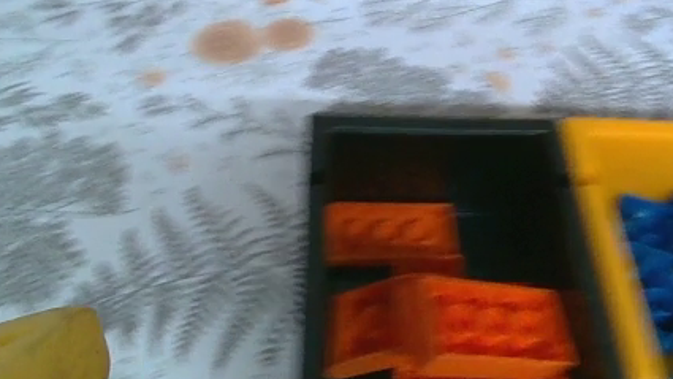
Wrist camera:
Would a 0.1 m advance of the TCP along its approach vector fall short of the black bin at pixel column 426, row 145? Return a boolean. True
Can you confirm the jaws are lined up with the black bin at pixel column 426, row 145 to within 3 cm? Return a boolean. False
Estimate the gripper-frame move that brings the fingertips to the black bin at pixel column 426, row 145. 0.010 m right, 0.069 m down, 0.179 m forward
